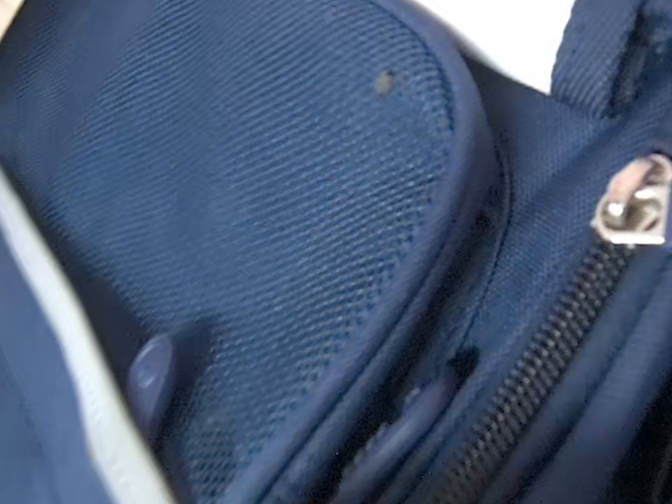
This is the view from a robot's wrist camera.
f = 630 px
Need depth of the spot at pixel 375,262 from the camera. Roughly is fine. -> 110 mm.
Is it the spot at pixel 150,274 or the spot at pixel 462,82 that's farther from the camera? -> The spot at pixel 150,274.
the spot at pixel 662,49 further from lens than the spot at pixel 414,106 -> No.
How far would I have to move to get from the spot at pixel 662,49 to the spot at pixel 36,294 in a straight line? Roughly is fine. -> 169 mm.
